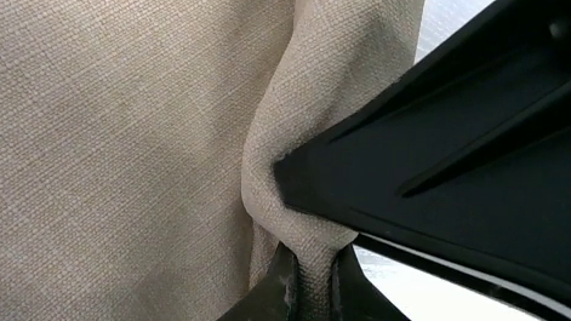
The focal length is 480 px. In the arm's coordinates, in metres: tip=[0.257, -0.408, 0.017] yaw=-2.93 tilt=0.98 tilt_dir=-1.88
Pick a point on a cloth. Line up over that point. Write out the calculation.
Cloth: pixel (132, 52)
Going straight down, the gripper lands at: (315, 247)
Error right in the image: about -0.051 m
Error up in the image: about 0.056 m
Image right, in the arm's axes = (cos(yaw), sin(yaw)) = (cos(-2.93), sin(-2.93)) = (-0.978, -0.210)
Image up, in the arm's axes = (-sin(yaw), cos(yaw)) = (0.210, -0.978)
Move = error right * image right + error up * image up = -0.051 * (-0.978, -0.210) + 0.056 * (0.210, -0.978) = (0.062, -0.044) m
New position = tip + move = (0.257, -0.408) + (0.062, -0.044) = (0.319, -0.452) m
Distance to move = sqrt(0.062^2 + (-0.044)^2) = 0.076 m
Lined up before the move (within 0.02 m)? 0.076 >= 0.02, so no
